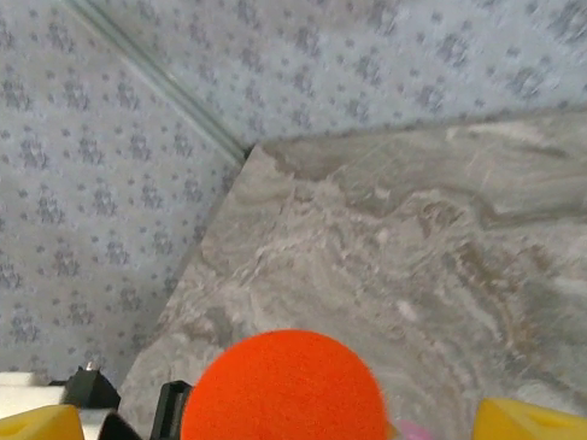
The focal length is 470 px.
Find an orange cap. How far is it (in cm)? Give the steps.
Location: (286, 432)
Endpoints: (181, 432), (387, 432)
Size in pixels = 387 - 181 = 206 px
True size ≈ 4.7 cm
Depth = focal length * true size / size in pixels = 470 * 4.7 / 206 = 10.7 cm
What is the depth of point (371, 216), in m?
0.609
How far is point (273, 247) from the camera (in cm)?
70.2
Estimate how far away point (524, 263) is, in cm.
44.8
